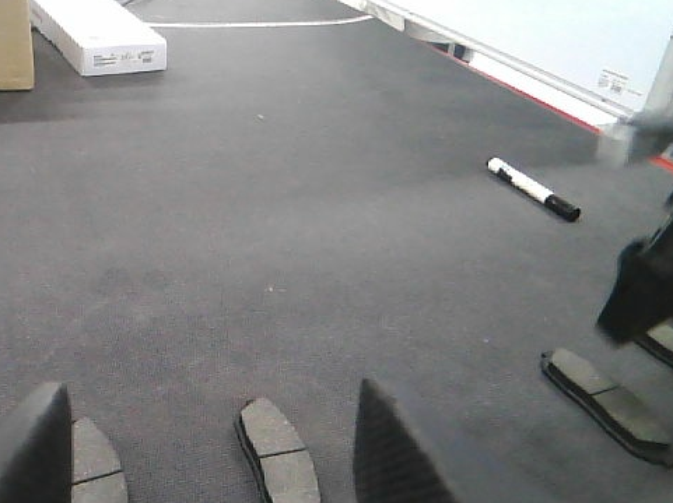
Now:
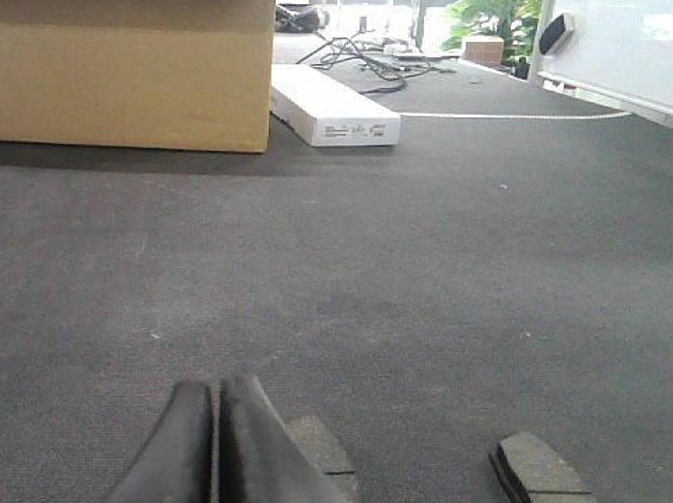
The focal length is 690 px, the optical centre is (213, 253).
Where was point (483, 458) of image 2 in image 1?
[229, 426]
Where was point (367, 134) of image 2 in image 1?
[136, 61]
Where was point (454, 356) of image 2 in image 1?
[210, 324]
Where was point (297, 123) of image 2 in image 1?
[65, 48]
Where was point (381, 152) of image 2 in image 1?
[150, 81]
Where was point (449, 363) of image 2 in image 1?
[206, 332]
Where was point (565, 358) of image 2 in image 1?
[299, 309]
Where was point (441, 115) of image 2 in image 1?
[208, 25]
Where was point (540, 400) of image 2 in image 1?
[277, 357]
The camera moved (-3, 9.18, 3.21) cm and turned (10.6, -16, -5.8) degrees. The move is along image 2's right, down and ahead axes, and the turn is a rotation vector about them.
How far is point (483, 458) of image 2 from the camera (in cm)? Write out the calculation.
Same point in image 1: (229, 426)
Lens distortion: small
Without the rotation = (229, 426) rotated by (-10.6, 16, 5.8) degrees = (410, 594)
Parallax in y = 594 - 458 = 136 px
Pixels from centre = 594 - 253 = 341 px
Depth = (focal length * move down - pixels from centre * move ahead) / parallax = (690 * 9.18 - 341 * 3.21) / 136 = (6334.2 - 1094.61) / 136 = 5239.59 / 136 = 38.5 cm
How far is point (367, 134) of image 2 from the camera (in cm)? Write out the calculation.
Same point in image 1: (136, 61)
Lens distortion: small
Without the rotation = (136, 61) rotated by (-10.6, 16, 5.8) degrees = (343, 196)
Parallax in y = 196 - 134 = 62 px
Pixels from centre = 196 - 253 = -57 px
Depth = (focal length * move down - pixels from centre * move ahead) / parallax = (690 * 9.18 - (-57) * 3.21) / 62 = (6334.2 - (-182.97)) / 62 = 6517.17 / 62 = 105.1 cm
